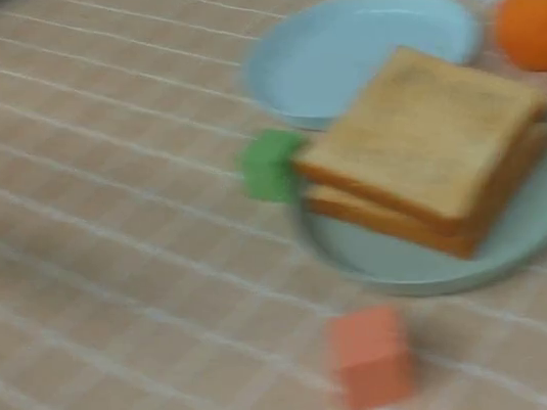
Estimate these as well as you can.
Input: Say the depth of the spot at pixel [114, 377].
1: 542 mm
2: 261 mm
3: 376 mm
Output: 1
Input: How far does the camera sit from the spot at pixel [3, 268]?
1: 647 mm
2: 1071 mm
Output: 1
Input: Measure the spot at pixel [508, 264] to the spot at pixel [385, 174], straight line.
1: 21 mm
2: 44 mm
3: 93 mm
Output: 3
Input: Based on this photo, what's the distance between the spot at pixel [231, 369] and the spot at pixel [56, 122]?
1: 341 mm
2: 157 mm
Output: 1
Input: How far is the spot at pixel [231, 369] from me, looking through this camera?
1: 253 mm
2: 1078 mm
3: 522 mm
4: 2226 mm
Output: 3
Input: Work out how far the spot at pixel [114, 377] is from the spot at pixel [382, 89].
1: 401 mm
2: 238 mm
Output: 2
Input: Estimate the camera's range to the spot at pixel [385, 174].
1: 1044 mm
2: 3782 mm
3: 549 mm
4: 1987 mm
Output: 3
